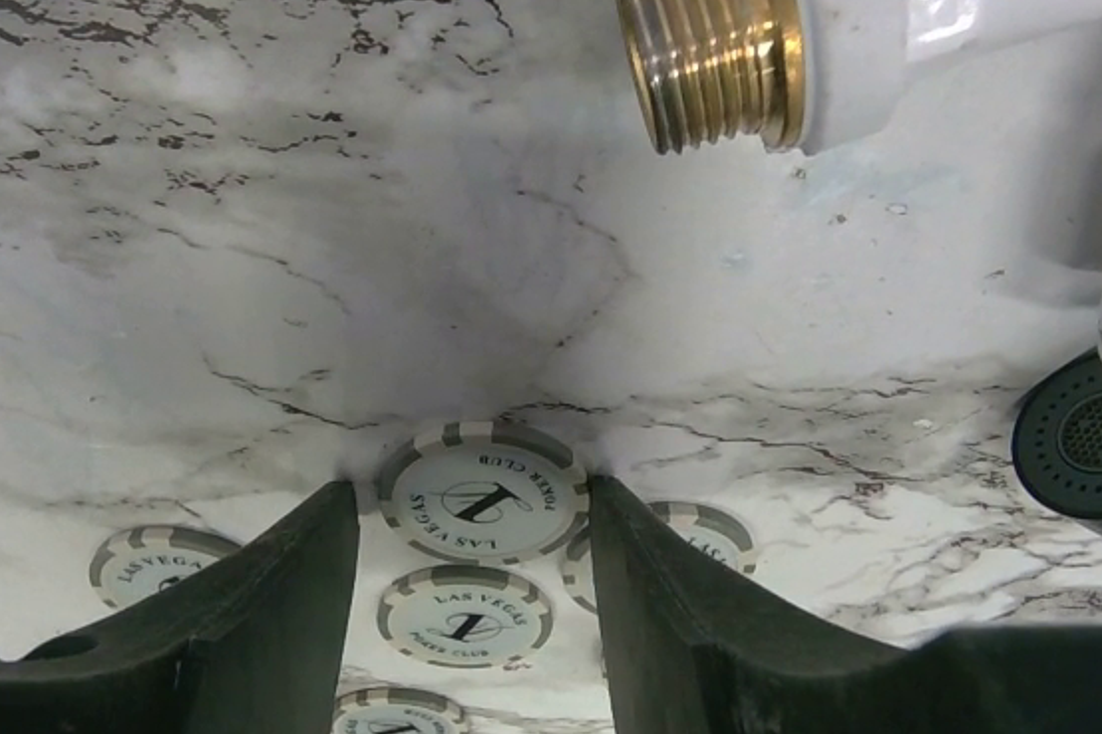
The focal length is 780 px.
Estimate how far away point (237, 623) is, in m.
0.081
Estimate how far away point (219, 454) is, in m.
0.143
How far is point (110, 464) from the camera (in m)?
0.145
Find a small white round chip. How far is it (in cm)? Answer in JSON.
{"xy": [480, 492], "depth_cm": 14.6}
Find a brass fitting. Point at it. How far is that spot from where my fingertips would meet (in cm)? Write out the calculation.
Where the fingertips would meet: pixel (472, 495), depth ≈ 14.9 cm
Brass fitting: pixel (709, 10), depth ≈ 7.0 cm
Ahead = object depth − fingertip depth = 7.0 − 14.9 = -7.9 cm
Right of the fingertips ≈ 2.5 cm
Down from the fingertips ≈ -5.4 cm
Straight-line distance = √(ahead² + right² + down²) = √((-7.9)² + 2.5² + (-5.4)²) = 9.9 cm
